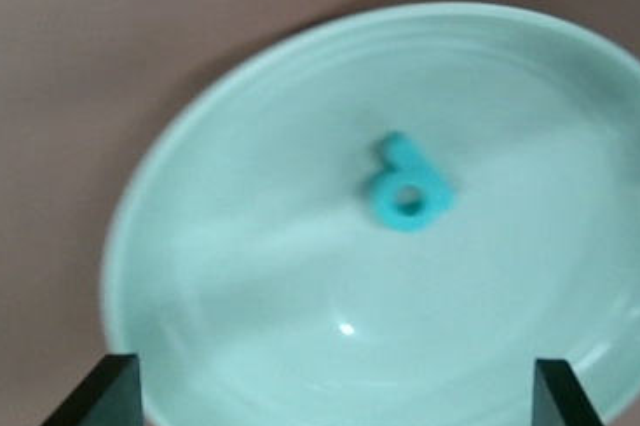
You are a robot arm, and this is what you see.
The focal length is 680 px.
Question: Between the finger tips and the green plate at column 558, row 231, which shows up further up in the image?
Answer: The green plate at column 558, row 231.

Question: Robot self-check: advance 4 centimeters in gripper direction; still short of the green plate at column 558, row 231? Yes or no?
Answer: Yes.

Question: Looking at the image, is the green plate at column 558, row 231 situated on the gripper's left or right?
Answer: Right.

